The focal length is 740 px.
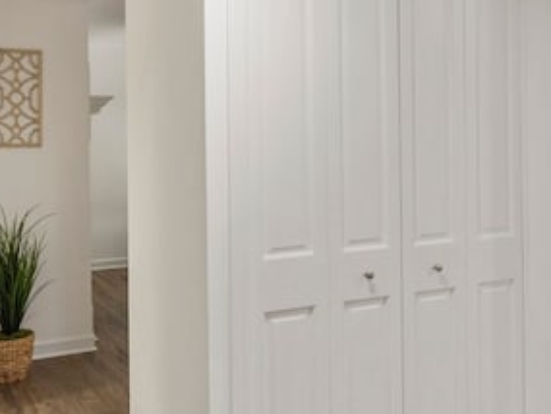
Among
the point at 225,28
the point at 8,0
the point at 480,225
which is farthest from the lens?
the point at 8,0

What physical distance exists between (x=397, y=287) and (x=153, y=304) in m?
0.92

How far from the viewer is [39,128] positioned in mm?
4818

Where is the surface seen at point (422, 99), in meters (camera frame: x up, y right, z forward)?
(0.40, 0.54, 2.73)

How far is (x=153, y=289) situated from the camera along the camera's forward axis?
2865mm

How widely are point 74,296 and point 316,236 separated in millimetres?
2933

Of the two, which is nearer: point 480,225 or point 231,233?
point 231,233

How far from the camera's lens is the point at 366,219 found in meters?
2.66

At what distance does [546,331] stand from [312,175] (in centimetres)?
122

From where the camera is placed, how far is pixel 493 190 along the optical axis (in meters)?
2.96

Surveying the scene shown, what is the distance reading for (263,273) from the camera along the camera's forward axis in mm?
2468

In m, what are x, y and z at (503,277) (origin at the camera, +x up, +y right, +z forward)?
(-0.28, 0.91, 3.02)

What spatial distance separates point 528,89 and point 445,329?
3.31ft

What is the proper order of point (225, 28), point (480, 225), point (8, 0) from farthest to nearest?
point (8, 0) > point (480, 225) > point (225, 28)

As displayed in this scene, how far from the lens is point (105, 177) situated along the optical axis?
885cm

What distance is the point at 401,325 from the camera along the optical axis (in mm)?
2772

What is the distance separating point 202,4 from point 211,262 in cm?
81

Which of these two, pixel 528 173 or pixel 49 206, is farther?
pixel 49 206

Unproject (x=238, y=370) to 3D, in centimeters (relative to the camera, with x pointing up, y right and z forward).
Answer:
(-52, -12, 244)

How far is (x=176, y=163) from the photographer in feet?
8.44

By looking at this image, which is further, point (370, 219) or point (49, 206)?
point (49, 206)

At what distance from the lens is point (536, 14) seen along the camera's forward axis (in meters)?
2.92

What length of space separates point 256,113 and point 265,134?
79 millimetres
